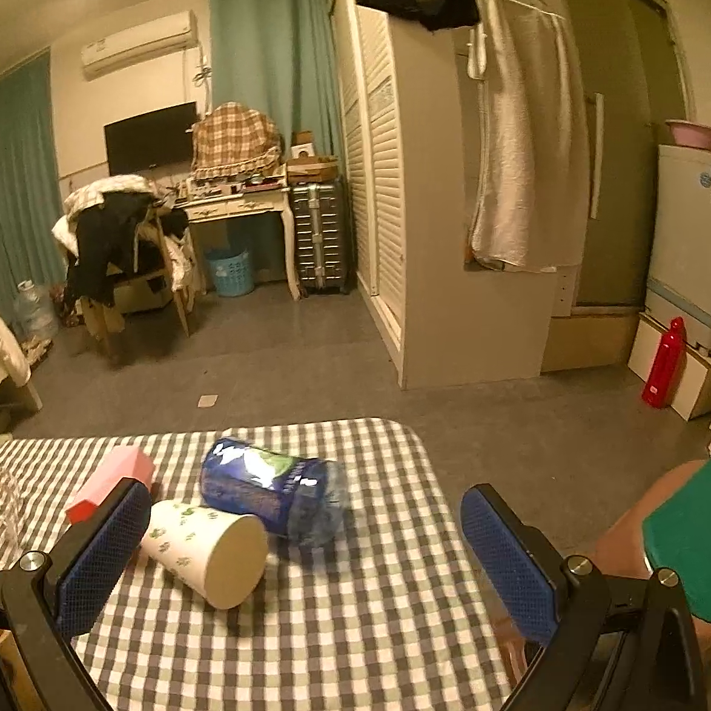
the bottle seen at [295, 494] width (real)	2 in
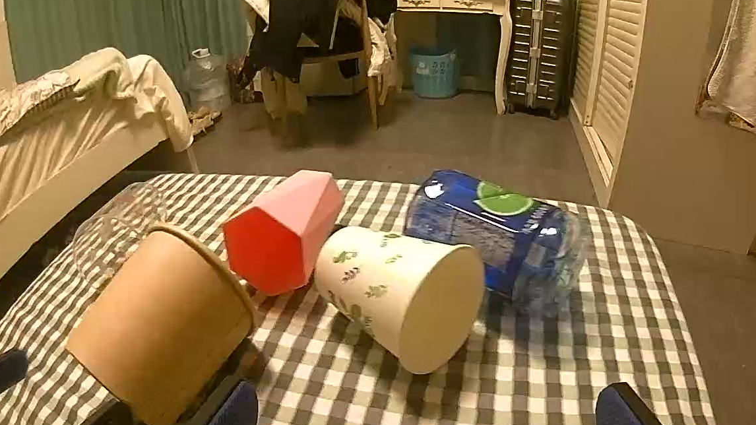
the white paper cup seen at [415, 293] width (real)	2 in
